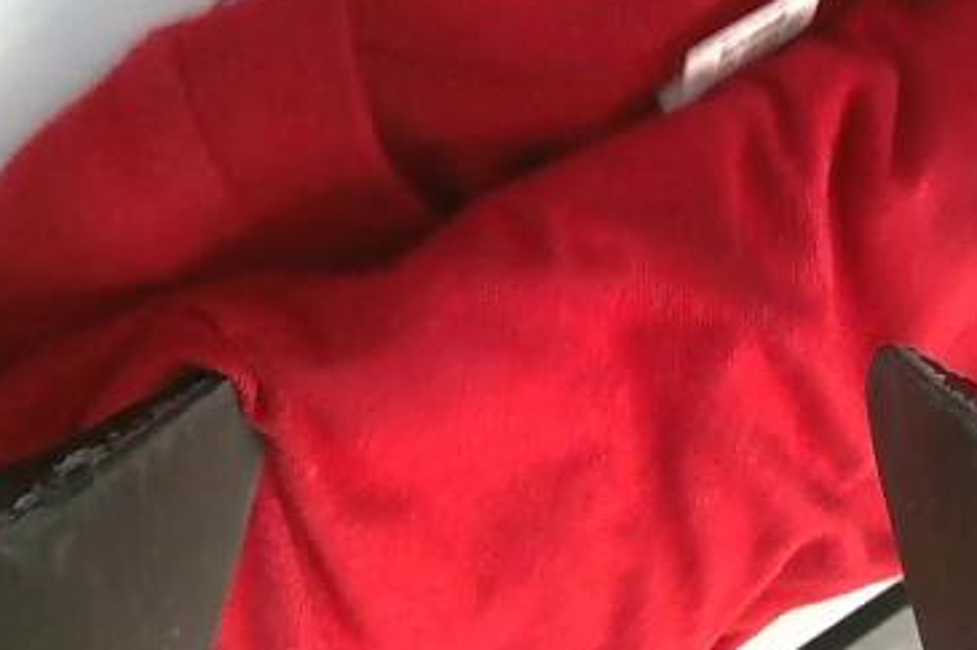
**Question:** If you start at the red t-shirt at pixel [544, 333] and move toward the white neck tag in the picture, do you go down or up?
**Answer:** Up.

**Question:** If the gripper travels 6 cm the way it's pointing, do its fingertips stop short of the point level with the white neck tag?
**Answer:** No.

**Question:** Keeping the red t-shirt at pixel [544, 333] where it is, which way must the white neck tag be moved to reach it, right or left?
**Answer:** Left.

